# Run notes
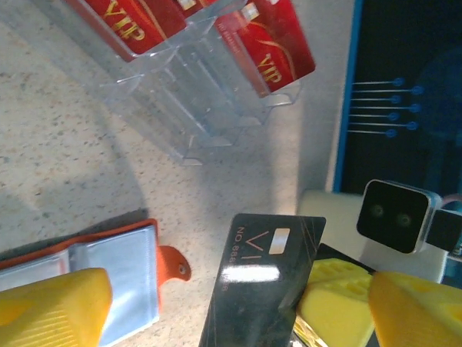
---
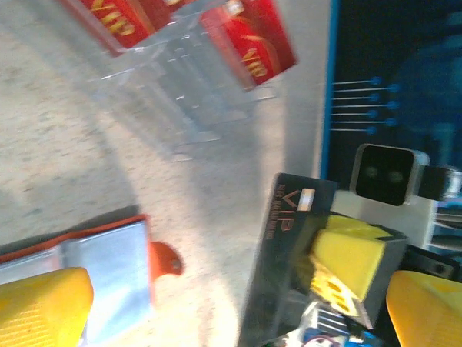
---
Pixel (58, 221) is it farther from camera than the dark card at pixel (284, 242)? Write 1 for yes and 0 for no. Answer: 1
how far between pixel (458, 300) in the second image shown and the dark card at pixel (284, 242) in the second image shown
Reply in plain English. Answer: Straight-line distance, pixel (458, 300) in the second image shown to the dark card at pixel (284, 242) in the second image shown: 7.4 centimeters.
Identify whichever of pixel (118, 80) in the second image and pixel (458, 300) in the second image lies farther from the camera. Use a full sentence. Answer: Measured from the camera, the farther of pixel (118, 80) in the second image and pixel (458, 300) in the second image is pixel (118, 80) in the second image.
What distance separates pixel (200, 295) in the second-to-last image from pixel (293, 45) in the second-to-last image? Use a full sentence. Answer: The vector from pixel (200, 295) in the second-to-last image to pixel (293, 45) in the second-to-last image has a length of 28.7 centimeters.
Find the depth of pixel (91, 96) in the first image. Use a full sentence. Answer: The z-distance from the camera to pixel (91, 96) in the first image is 22.3 centimeters.
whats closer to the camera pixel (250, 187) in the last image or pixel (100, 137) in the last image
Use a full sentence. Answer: Between pixel (100, 137) in the last image and pixel (250, 187) in the last image, the nearer to the camera turns out to be pixel (100, 137) in the last image.
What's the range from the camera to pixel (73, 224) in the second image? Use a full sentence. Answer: From where the picture was taken, pixel (73, 224) in the second image is about 23.0 centimeters away.
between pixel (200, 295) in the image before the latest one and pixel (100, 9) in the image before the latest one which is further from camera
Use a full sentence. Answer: Of pixel (200, 295) in the image before the latest one and pixel (100, 9) in the image before the latest one, the one farther from the camera is pixel (200, 295) in the image before the latest one.
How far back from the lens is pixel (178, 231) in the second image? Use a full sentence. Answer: Pixel (178, 231) in the second image has a depth from the camera of 32.4 centimeters.
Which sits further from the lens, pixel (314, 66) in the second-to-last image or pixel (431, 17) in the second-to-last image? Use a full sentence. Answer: Given pixel (431, 17) in the second-to-last image and pixel (314, 66) in the second-to-last image, the farther one from the lens is pixel (431, 17) in the second-to-last image.
